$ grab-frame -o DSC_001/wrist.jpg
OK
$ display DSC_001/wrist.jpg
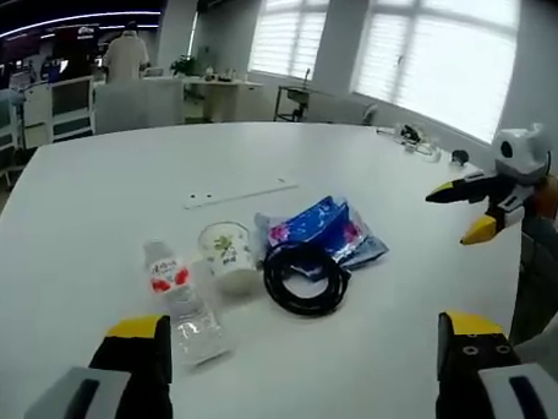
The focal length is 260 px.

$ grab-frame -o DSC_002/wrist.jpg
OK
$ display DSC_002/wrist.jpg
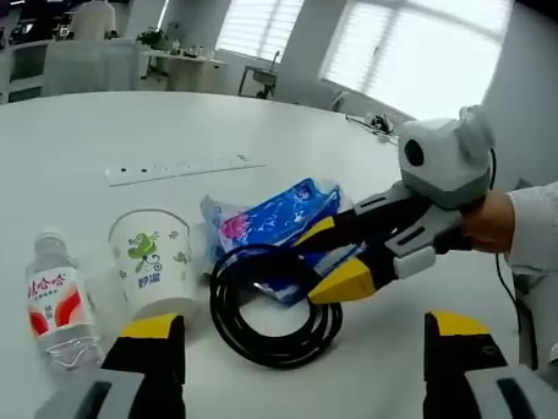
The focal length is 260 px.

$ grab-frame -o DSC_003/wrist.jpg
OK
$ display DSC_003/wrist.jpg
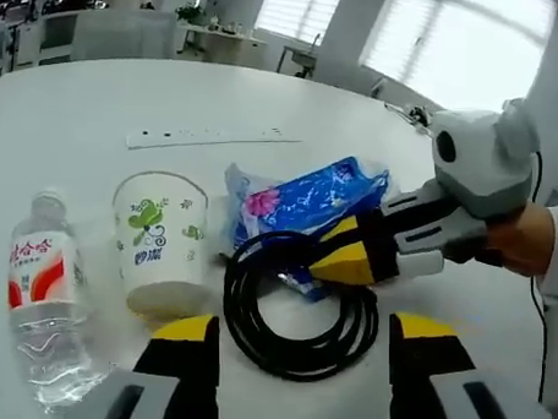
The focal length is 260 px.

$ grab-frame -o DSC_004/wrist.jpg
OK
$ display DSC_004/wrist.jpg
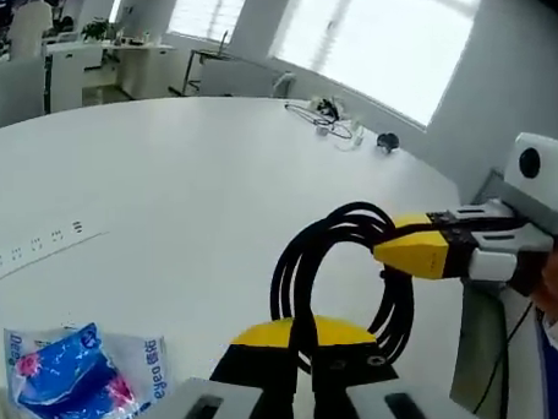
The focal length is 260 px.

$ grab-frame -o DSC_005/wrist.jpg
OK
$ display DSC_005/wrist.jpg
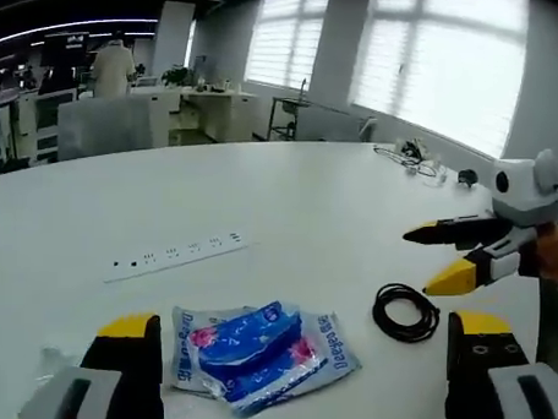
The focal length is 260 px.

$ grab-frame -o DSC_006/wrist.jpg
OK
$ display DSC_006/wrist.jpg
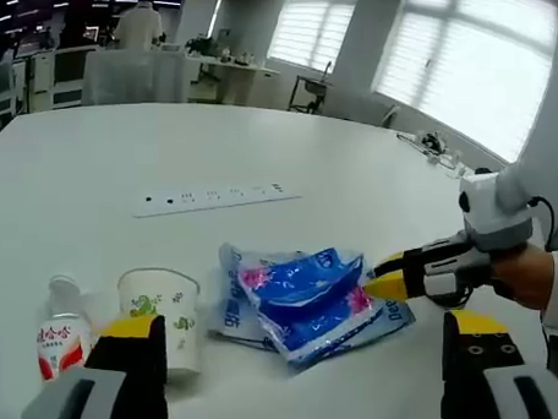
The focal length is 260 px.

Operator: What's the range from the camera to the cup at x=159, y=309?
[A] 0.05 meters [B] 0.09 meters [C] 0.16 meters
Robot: C
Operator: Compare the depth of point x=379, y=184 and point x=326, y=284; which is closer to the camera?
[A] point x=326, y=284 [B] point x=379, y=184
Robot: A
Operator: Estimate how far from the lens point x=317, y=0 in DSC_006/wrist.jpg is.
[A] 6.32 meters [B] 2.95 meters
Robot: B
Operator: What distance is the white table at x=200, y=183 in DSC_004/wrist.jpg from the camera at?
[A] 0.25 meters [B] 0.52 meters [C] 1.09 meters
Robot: B
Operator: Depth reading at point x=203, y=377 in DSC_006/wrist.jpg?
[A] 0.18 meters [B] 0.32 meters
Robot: A
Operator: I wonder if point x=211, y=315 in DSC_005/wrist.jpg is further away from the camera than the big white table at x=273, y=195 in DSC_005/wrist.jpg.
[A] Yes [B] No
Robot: B
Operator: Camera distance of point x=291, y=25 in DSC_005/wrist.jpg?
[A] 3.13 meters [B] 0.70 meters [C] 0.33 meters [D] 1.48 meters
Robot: A
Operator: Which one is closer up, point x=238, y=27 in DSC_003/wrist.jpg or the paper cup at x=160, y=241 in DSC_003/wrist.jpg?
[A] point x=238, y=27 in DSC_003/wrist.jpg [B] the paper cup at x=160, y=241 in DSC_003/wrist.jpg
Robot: B
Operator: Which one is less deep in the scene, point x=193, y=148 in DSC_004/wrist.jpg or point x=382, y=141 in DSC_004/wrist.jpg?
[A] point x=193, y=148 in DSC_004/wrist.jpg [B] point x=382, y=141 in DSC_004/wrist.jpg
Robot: A
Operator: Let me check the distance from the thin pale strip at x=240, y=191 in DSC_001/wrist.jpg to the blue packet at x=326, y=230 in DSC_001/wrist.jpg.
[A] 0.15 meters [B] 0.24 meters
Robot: B
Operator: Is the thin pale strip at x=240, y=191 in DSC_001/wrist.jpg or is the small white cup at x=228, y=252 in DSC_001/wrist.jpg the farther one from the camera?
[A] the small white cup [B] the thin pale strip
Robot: B
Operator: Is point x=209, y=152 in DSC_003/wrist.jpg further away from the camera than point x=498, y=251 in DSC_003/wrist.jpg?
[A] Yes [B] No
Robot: A
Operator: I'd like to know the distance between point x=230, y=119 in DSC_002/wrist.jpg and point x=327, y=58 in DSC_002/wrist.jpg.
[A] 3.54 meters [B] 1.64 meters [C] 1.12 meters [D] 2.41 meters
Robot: D
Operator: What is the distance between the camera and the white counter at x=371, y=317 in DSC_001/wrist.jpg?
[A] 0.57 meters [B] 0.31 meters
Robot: B
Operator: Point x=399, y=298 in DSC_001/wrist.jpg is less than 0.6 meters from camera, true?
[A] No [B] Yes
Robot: B
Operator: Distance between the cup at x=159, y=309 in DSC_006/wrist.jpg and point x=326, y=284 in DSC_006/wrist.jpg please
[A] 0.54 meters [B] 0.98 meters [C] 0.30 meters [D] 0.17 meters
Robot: D
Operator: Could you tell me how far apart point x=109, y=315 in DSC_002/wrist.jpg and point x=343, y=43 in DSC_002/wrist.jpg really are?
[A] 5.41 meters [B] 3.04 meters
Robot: B
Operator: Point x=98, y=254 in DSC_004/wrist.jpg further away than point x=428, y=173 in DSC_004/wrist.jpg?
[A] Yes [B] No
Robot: B
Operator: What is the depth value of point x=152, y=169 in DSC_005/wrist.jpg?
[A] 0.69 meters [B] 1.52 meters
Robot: A
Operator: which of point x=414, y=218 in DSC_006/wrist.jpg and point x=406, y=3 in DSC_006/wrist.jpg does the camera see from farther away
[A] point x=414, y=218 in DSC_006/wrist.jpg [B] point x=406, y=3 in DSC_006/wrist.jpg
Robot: B
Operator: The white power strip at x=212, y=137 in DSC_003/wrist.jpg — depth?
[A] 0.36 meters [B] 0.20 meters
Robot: A
